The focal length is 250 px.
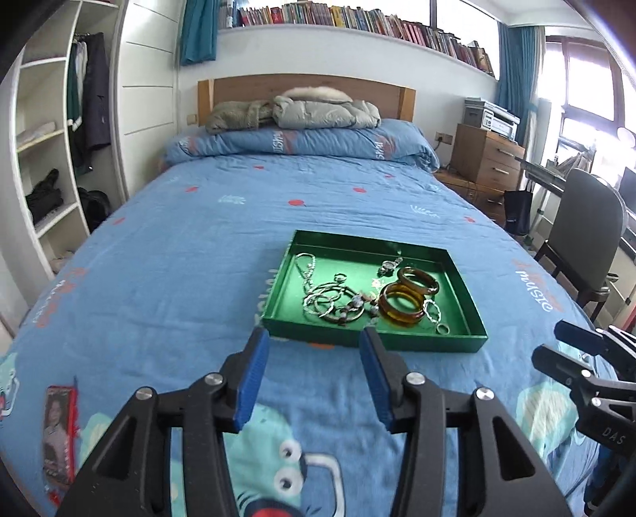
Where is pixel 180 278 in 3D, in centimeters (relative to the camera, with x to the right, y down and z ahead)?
(-22.7, 1.7, 36.8)

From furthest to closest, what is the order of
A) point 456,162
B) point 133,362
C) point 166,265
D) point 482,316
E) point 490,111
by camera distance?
point 456,162, point 490,111, point 166,265, point 482,316, point 133,362

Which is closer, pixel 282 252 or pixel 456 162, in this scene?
pixel 282 252

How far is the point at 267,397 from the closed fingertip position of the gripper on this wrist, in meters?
0.152

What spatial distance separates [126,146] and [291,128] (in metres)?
0.945

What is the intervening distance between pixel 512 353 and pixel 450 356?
0.126 meters

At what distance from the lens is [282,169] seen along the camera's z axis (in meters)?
0.915

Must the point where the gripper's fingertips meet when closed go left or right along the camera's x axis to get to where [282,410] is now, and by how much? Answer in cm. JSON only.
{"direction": "left", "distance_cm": 3.3}

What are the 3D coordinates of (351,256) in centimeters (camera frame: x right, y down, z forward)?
(6.7, -2.1, 44.3)

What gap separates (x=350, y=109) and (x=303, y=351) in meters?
1.311

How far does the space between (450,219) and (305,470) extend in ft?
2.405

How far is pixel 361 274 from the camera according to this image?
40.2 centimetres

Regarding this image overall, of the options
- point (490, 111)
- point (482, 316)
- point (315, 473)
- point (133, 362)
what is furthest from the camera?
point (490, 111)

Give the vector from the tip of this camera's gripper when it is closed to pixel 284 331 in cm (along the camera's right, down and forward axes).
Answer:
(-3.6, 4.1, 15.4)

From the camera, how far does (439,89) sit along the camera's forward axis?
1.338m

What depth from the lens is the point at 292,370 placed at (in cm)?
25.9

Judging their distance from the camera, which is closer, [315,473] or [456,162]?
[315,473]

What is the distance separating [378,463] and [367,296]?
0.760 feet

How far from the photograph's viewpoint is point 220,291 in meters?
0.350

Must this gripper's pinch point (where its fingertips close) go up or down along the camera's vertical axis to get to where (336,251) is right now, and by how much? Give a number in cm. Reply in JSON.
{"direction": "up", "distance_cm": 6.5}

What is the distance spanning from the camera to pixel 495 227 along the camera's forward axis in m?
0.673

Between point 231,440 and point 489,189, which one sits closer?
point 231,440

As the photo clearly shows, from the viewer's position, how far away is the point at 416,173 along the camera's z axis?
1.120 m

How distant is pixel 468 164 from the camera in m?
1.486

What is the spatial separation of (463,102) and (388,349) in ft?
7.041

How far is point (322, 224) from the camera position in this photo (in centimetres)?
54.2

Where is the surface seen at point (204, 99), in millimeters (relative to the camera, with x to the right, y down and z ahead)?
(-783, -1198, 1302)
